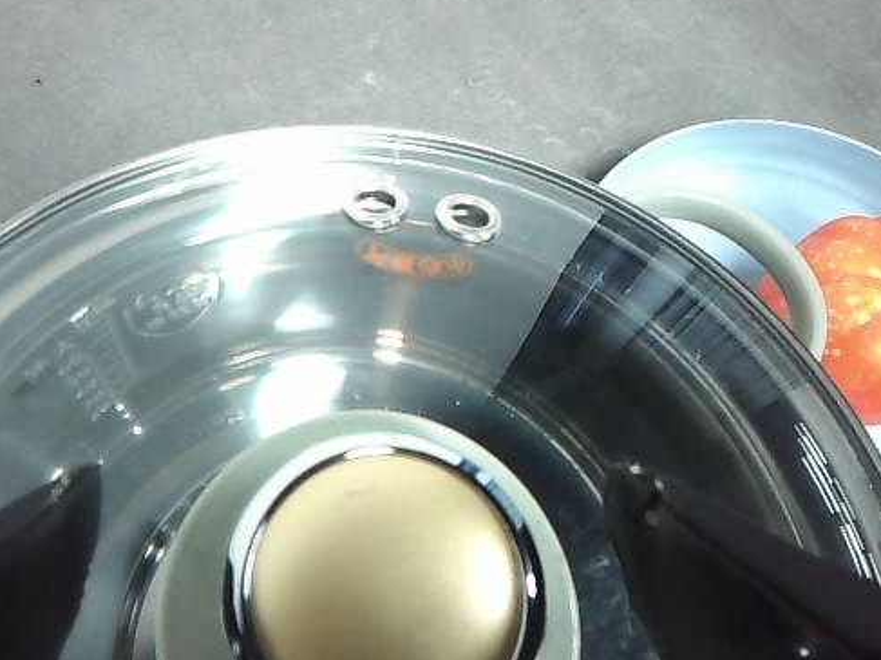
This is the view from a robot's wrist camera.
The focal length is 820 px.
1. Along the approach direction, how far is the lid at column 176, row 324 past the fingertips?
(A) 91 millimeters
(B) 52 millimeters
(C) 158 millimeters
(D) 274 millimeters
(A) 91 millimeters
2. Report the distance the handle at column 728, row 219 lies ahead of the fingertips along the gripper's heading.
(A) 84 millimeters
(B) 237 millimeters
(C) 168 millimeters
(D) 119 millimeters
(D) 119 millimeters
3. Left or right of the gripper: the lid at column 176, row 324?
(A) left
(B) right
(A) left
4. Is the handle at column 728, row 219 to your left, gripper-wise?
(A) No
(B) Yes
(A) No
